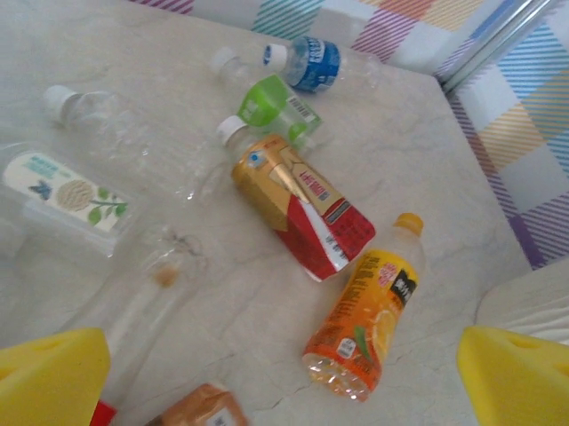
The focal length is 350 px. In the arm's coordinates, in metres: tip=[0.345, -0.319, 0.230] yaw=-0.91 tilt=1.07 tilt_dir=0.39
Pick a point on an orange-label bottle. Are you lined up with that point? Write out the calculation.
Orange-label bottle: pixel (364, 311)
Going straight down, the gripper lands at: (157, 398)
Offset right in the picture: about 0.149 m
Offset up in the picture: about 0.065 m
Picture right, in the arm's axes = (cos(yaw), sin(yaw)) = (cos(-0.91), sin(-0.91)) = (0.614, -0.790)
Picture up, in the arm's axes = (-sin(yaw), cos(yaw)) = (0.790, 0.614)
Move = offset right * picture right + offset up * picture up = 0.149 * (0.614, -0.790) + 0.065 * (0.790, 0.614) = (0.143, -0.078) m
Goal = tip + move = (0.345, -0.319) + (0.143, -0.078) = (0.488, -0.397) m
Distance to move = sqrt(0.143^2 + (-0.078)^2) = 0.163 m
Lined up (within 0.02 m)? 0.163 >= 0.02, so no
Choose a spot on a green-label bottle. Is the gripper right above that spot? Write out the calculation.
Green-label bottle: pixel (272, 105)
Going straight down, the gripper lands at: (157, 398)
Offset right in the picture: about 0.060 m
Offset up in the picture: about 0.269 m
Picture right, in the arm's axes = (cos(yaw), sin(yaw)) = (cos(-0.91), sin(-0.91)) = (0.614, -0.790)
Picture up, in the arm's axes = (-sin(yaw), cos(yaw)) = (0.790, 0.614)
Move = offset right * picture right + offset up * picture up = 0.060 * (0.614, -0.790) + 0.269 * (0.790, 0.614) = (0.249, 0.118) m
Goal = tip + move = (0.345, -0.319) + (0.249, 0.118) = (0.594, -0.201) m
Distance to move = sqrt(0.249^2 + 0.118^2) = 0.276 m
Lined up (within 0.02 m)? 0.276 >= 0.02, so no
